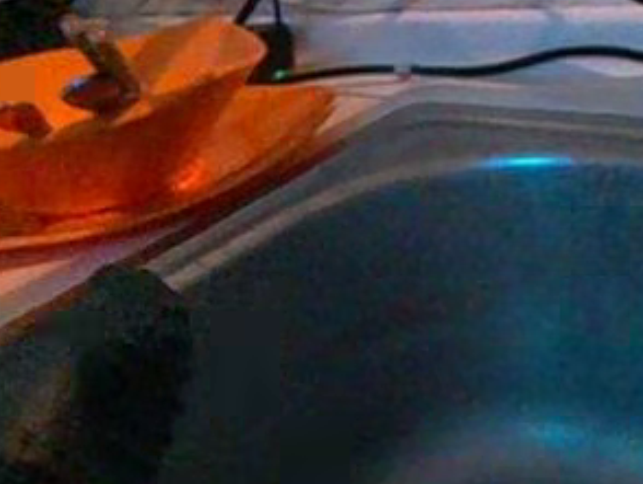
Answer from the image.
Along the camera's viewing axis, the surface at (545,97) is 45.9 centimetres out.
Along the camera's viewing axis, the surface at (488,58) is 50.7 centimetres out.
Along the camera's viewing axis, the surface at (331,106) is 46.8 centimetres out.
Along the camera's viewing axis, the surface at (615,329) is 40.1 centimetres out.
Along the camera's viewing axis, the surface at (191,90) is 38.0 centimetres out.
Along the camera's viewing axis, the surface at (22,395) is 7.4 centimetres out.
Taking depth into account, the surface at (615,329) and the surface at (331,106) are 18.7 centimetres apart.
